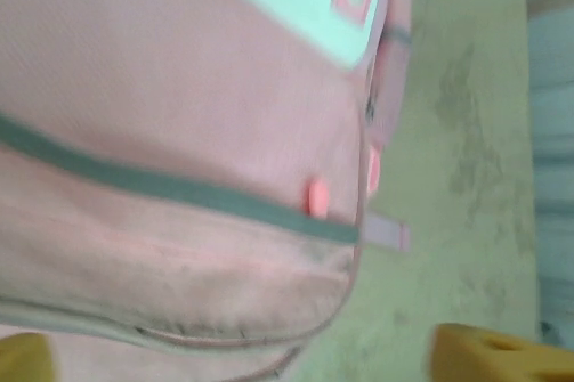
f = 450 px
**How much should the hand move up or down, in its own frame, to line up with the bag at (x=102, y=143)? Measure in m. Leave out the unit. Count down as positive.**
-0.015

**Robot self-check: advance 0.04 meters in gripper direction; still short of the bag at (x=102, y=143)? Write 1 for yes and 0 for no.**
1

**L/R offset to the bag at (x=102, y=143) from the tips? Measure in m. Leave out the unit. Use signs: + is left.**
0.049

